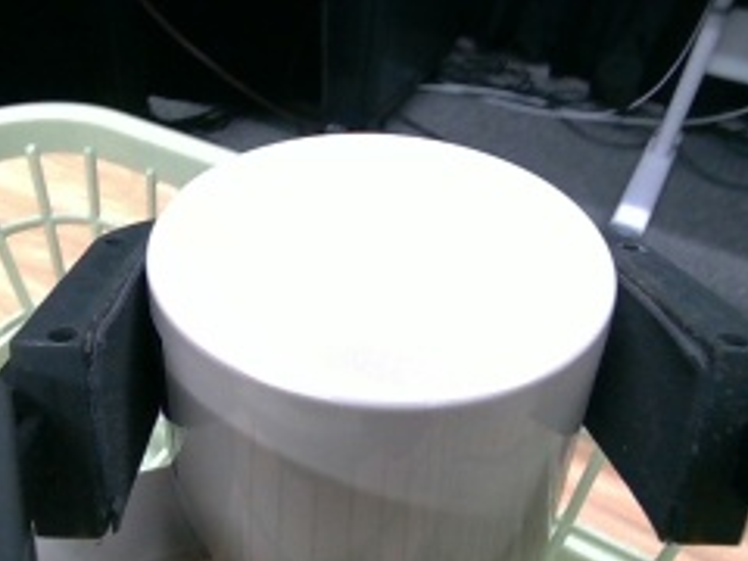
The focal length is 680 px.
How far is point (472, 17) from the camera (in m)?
2.039
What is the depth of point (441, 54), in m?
1.973
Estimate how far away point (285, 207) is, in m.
0.091
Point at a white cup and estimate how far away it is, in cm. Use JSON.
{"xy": [384, 285], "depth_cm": 7.8}
